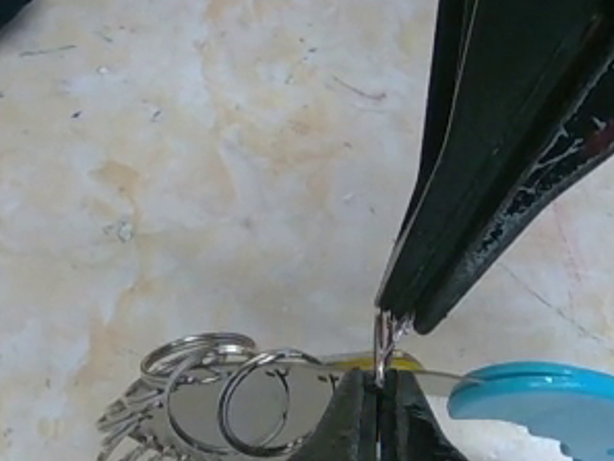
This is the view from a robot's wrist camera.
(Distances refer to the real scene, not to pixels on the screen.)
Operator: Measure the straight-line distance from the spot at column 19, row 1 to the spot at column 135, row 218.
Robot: It's about 10.9 centimetres.
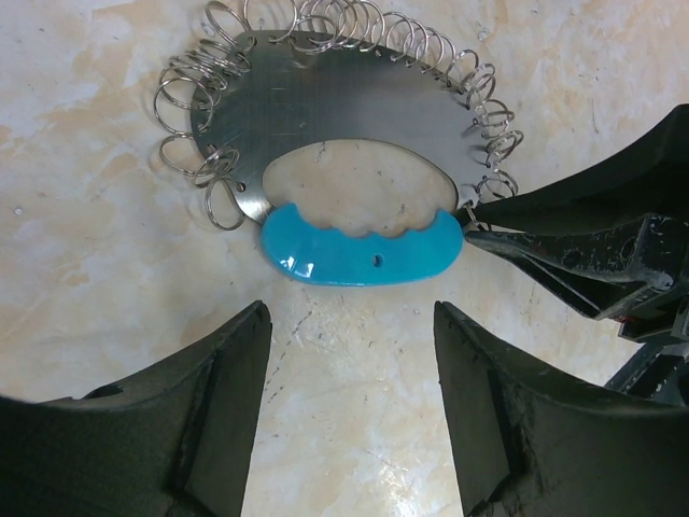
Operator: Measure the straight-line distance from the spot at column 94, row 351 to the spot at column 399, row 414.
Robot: It's about 14.6 centimetres.
